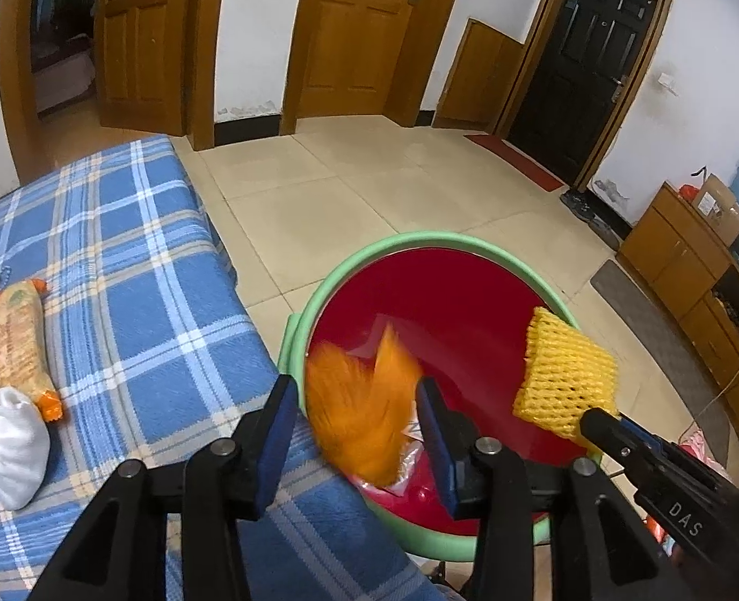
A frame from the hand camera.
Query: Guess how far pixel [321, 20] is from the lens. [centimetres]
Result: 127.5
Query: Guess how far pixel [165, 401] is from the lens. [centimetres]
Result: 12.9
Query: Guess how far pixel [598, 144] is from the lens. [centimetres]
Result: 179.1
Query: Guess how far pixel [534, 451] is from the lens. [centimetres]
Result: 23.9
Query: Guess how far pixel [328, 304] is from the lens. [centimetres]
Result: 23.2
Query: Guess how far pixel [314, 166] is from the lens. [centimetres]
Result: 138.2
